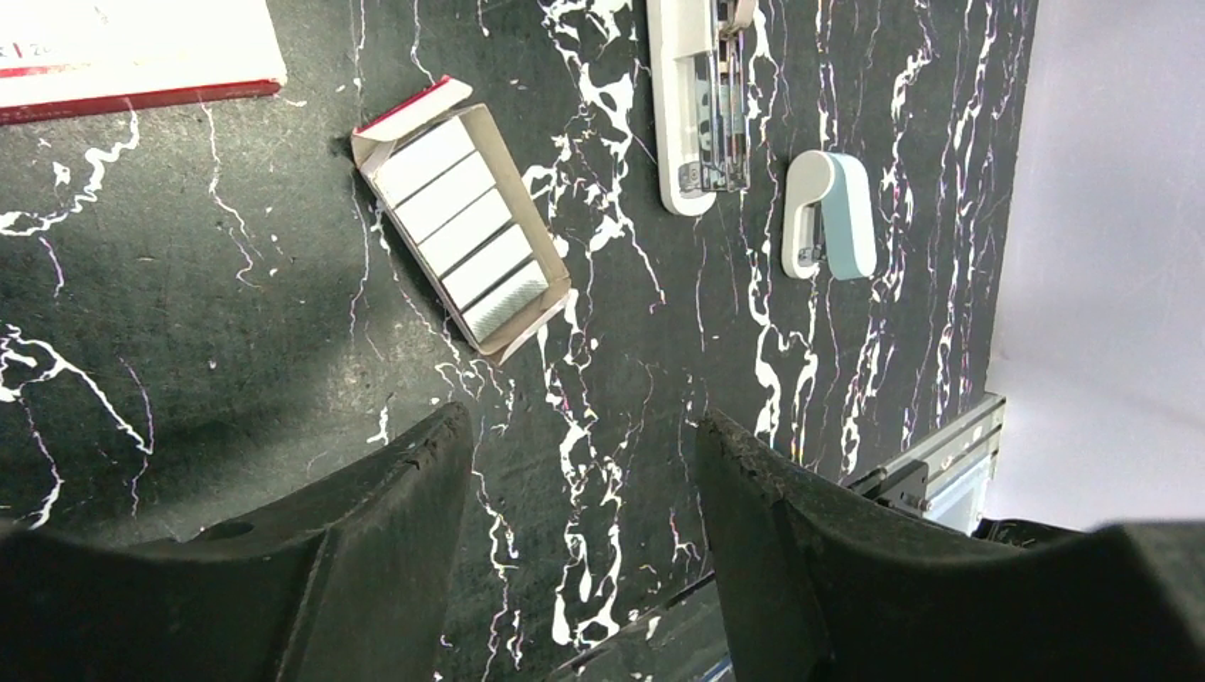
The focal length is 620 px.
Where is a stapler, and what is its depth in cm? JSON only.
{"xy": [826, 176], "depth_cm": 30.3}
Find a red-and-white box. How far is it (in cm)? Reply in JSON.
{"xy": [103, 56], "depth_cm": 12.6}
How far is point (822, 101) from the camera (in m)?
0.330
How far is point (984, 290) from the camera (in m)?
0.551
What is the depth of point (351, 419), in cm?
19.1
